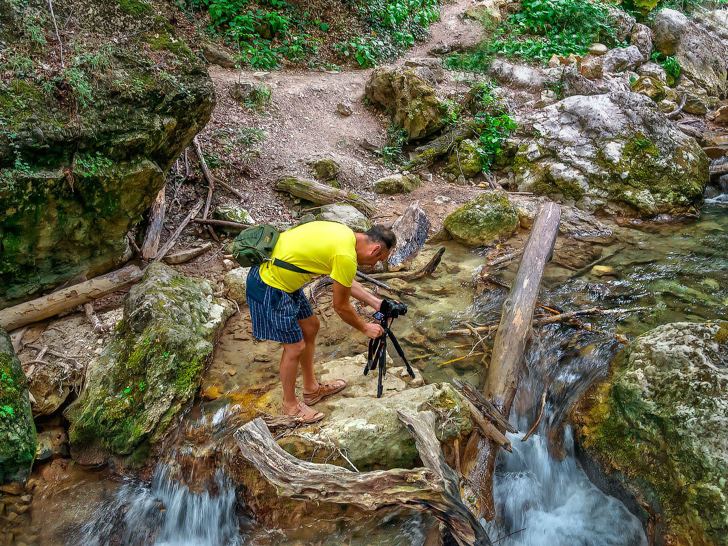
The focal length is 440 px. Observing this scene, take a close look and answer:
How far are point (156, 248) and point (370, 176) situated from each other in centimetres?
436

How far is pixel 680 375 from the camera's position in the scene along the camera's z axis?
3195 mm

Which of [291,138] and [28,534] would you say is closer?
[28,534]

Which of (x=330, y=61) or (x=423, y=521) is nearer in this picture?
(x=423, y=521)

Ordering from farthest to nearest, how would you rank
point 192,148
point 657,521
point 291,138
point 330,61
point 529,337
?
point 330,61 > point 291,138 > point 192,148 > point 529,337 > point 657,521

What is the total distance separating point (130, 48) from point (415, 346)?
4799mm

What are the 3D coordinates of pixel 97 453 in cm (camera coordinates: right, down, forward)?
(-234, 159, 383)

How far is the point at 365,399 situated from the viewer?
382 centimetres

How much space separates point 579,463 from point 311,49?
11192mm

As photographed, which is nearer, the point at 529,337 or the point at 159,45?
the point at 529,337

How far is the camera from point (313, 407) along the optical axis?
3816mm

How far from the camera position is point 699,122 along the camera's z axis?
36.7ft

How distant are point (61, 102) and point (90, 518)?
4.04 metres

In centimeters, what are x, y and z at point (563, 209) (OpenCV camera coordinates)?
(347, -110, 761)

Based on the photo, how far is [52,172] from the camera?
4.53 metres

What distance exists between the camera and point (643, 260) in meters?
6.14

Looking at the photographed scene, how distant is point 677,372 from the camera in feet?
10.6

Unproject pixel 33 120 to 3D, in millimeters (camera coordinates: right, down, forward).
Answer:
(-3288, -1510, 4338)

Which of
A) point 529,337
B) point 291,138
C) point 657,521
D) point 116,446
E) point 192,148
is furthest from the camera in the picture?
point 291,138

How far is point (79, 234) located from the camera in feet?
16.5

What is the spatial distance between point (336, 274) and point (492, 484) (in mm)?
2197

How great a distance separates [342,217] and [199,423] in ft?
12.4

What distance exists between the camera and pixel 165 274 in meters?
5.13
